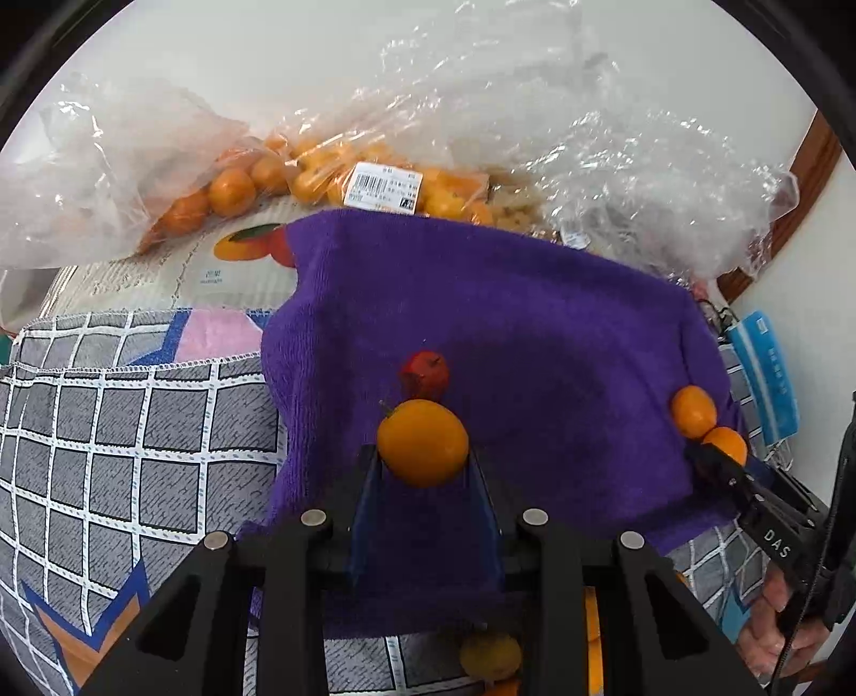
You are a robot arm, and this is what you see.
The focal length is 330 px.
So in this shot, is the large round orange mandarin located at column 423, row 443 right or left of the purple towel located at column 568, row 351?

Left

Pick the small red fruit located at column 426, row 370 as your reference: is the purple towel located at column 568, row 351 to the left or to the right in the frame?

Right

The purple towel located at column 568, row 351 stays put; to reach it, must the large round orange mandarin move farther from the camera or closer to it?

Farther

